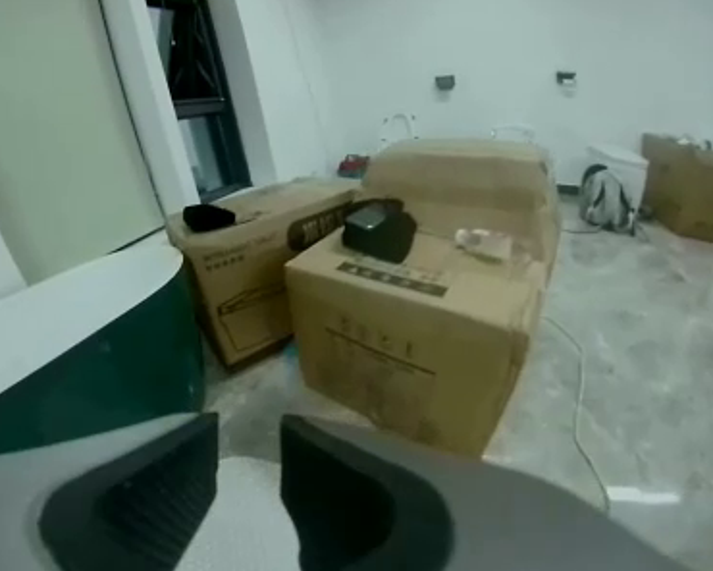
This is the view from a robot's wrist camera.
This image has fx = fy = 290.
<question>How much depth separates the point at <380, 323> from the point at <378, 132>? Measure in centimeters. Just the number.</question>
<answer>228.8</answer>
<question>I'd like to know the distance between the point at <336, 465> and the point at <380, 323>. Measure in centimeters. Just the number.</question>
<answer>55.0</answer>
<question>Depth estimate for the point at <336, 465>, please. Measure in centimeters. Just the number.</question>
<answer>7.5</answer>
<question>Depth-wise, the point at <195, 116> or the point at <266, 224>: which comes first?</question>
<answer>point at <266, 224></answer>
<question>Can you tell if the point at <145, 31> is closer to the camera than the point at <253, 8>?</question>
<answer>Yes</answer>
